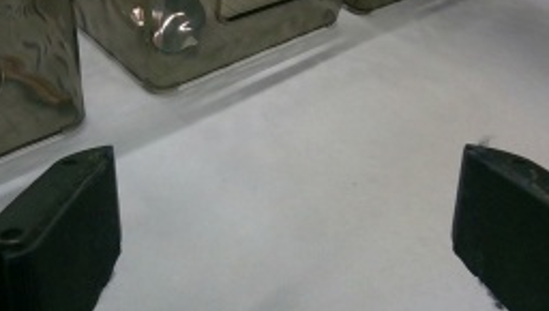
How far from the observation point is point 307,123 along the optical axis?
0.769 feet

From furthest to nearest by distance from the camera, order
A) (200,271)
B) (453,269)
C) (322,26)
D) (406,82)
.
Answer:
(322,26), (406,82), (453,269), (200,271)

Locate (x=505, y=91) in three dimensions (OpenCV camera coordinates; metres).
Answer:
(0.141, -0.040, 0.291)

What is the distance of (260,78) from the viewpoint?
0.255m

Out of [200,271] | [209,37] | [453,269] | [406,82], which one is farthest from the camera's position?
[406,82]

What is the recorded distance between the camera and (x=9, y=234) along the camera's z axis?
6.5cm

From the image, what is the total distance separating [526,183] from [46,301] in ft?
0.257

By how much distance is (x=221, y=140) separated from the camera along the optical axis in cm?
21.4

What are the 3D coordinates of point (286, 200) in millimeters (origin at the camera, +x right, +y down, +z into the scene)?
(5, 19, 195)

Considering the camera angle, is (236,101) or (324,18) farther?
(324,18)

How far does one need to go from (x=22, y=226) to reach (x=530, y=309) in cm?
8.2

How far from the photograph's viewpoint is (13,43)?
155mm

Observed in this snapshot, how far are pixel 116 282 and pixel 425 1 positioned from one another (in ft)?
1.048

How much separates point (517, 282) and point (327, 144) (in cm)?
14.6

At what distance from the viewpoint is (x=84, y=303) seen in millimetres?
80

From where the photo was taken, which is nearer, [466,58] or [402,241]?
[402,241]

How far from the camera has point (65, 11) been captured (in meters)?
0.164

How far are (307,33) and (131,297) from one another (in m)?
0.198

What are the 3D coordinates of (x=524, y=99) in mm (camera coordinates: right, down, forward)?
(151, -34, 287)

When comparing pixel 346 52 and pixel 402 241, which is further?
pixel 346 52

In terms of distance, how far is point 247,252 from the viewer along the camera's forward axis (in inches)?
6.83

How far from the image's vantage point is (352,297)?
168 millimetres

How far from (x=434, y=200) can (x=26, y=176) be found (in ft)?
0.563
